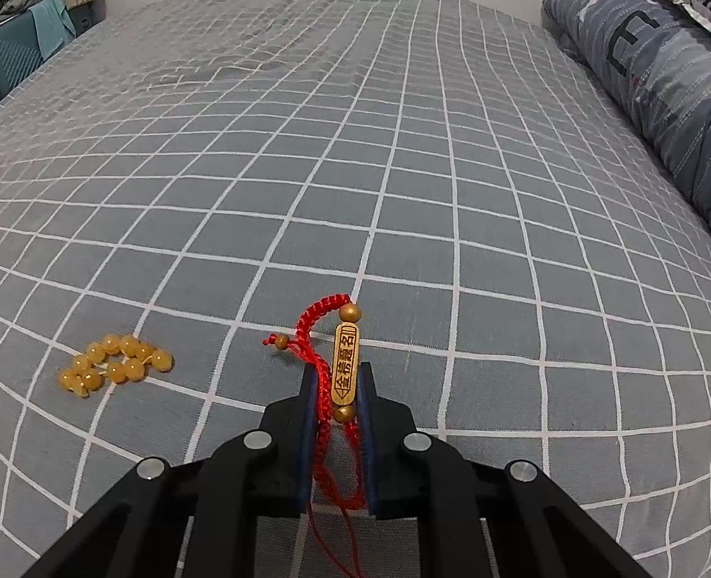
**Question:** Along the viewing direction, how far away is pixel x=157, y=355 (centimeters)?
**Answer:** ~13.6 centimeters

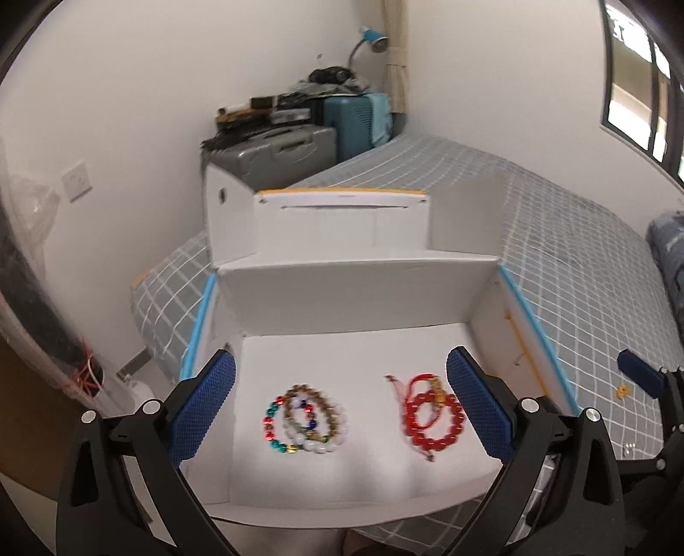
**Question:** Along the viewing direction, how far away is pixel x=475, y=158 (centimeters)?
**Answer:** ~95.7 centimeters

